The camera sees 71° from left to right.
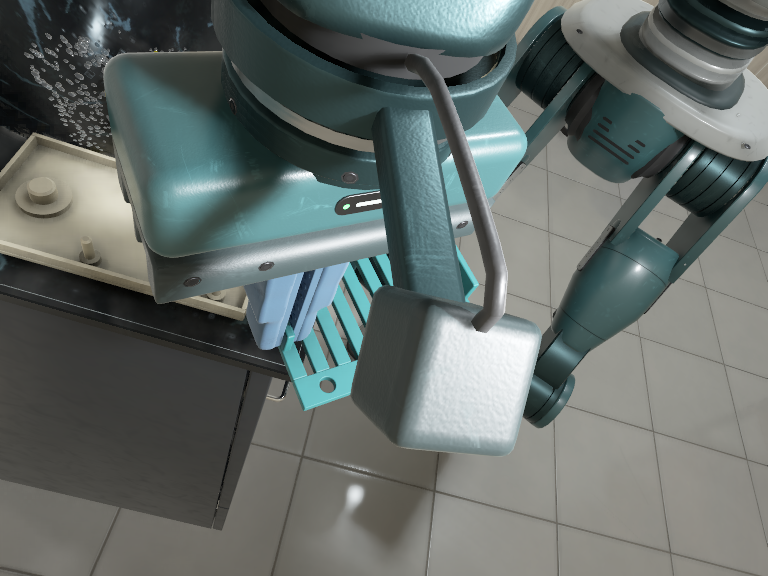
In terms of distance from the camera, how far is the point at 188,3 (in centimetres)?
61.0

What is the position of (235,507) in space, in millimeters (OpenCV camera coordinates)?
(-290, 429, 1043)

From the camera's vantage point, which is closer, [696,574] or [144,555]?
[144,555]

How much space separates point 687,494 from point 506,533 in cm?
54.7

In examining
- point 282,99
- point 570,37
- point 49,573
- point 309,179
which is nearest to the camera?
point 282,99

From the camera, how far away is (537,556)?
3.840 ft

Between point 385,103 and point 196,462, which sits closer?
point 385,103

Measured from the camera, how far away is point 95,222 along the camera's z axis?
356mm

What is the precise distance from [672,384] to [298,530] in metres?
1.148

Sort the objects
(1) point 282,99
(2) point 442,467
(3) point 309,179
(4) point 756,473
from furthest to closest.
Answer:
(4) point 756,473
(2) point 442,467
(3) point 309,179
(1) point 282,99

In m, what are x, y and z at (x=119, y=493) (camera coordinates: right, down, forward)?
(-0.406, 0.316, 0.820)

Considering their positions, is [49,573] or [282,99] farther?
[49,573]

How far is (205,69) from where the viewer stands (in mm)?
133

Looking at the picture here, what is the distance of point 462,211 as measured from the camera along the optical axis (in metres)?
0.178

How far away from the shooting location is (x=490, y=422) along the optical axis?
86 mm

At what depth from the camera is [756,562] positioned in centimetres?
132.7

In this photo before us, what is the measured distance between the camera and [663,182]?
27.57 inches

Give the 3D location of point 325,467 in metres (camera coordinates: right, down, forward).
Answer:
(-0.124, 0.382, 1.136)

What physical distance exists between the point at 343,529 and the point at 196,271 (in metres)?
1.062

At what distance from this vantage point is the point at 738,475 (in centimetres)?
145.5

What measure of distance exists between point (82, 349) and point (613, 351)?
1.470 meters

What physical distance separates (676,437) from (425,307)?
1.643 metres

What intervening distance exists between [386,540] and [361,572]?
0.079m
